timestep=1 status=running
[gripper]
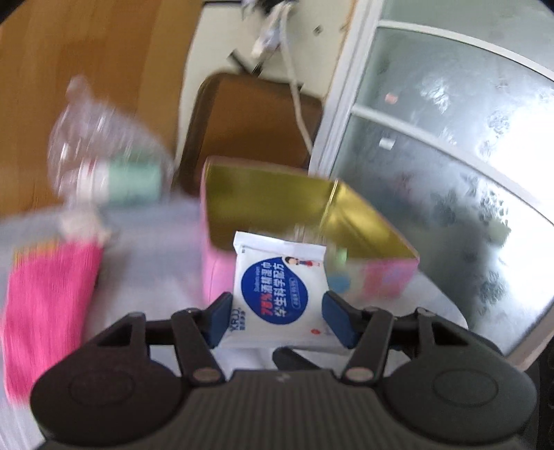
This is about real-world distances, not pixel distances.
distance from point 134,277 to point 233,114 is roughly 38.6 cm
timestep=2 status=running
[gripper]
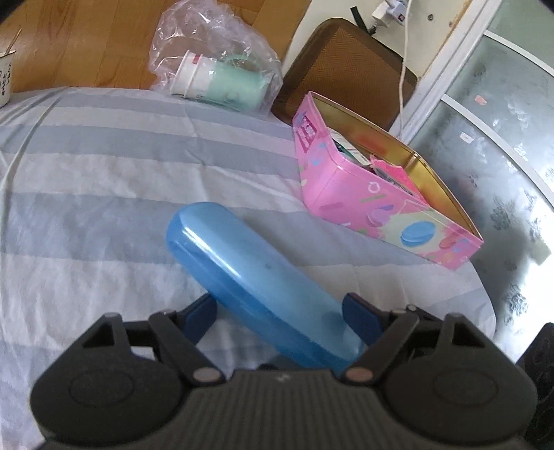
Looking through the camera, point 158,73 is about 32.0 cm away.
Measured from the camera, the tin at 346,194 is 25.0 cm away.
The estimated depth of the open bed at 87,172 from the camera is 16.9 cm.
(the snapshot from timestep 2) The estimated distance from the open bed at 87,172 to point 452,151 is 72.4 cm.
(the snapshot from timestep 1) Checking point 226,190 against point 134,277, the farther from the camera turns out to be point 226,190.
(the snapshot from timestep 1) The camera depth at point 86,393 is 4.2 cm.
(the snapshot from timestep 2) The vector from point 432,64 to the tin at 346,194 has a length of 60.1 cm.
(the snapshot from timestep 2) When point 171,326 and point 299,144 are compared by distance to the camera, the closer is point 171,326.
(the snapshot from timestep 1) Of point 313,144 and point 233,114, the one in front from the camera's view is point 233,114.
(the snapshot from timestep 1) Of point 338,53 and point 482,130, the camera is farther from point 338,53.
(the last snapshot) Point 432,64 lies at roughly 49.9 cm from the camera.
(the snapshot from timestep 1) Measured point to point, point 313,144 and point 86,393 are 71.5 cm apart.
